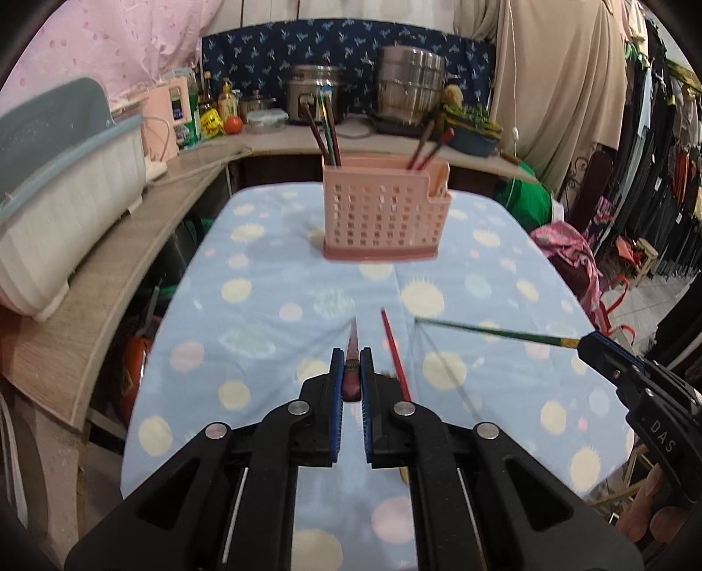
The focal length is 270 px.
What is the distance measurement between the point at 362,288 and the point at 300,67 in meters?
0.949

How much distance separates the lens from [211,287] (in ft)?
1.162

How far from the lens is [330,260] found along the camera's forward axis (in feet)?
1.343

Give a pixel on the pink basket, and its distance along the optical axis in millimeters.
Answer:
(386, 215), 362 millimeters

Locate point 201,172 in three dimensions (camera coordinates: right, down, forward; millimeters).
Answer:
(-340, -254, 506)

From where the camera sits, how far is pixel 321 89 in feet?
2.704

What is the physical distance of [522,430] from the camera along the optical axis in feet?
0.741

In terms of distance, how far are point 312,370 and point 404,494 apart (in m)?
0.163

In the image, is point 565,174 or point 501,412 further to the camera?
point 565,174

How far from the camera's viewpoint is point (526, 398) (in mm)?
254

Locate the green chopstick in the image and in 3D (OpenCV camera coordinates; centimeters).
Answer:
(483, 328), at (17.6, 5.9, 32.8)

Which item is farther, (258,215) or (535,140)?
(535,140)

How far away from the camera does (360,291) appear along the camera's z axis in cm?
36.7

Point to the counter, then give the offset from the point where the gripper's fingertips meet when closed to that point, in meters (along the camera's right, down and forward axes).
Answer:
(263,316), offset (-0.110, 0.006, 0.196)

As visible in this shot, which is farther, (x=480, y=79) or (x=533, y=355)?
(x=480, y=79)

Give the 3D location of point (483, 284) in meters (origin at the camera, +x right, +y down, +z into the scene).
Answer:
(0.206, 0.000, 0.388)

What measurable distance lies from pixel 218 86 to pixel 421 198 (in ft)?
3.839

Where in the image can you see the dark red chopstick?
(352,352)

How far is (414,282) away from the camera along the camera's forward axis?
384mm

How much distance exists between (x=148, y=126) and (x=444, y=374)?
0.856m

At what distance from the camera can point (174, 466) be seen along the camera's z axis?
45mm
